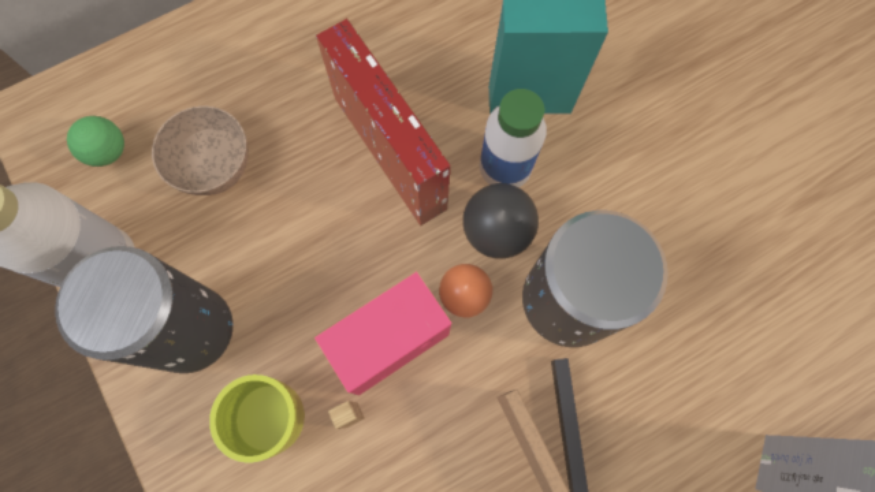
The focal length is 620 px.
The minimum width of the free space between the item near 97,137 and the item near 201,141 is 3.0 centimetres.
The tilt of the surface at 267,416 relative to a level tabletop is 0 deg.
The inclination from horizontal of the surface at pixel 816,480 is 90 deg.
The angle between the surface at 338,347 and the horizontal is 0 deg.
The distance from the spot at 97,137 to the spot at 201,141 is 7.4 centimetres.
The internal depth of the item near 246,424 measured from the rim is 4.1 centimetres.
